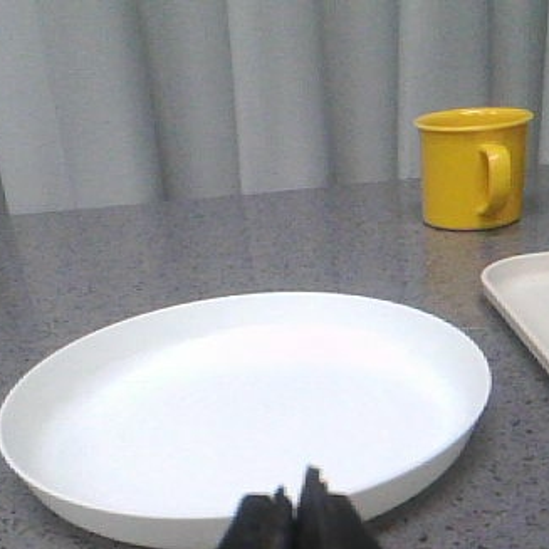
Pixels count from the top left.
If a pan meant to centre the round white plate at (183, 410) went the wrong way, which edge of the view would the round white plate at (183, 410) drift toward, left or right? Answer: Left.
Would a gripper starting at the right edge of the image have less or more risk of hitting the yellow mug at (470, 146) than one at the left edge? Answer: More.
